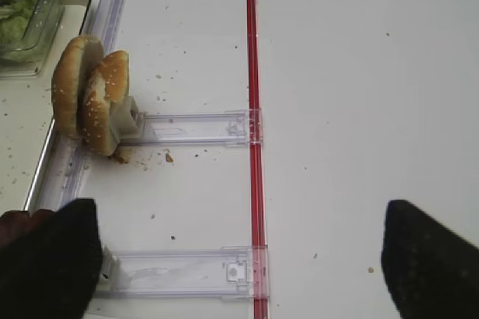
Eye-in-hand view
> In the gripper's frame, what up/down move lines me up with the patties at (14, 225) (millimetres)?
The gripper should go 96 mm down.
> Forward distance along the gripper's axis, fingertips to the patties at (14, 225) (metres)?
0.135 m along the approach axis.
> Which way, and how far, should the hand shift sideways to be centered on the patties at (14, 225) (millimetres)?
Maybe 148 mm to the left.
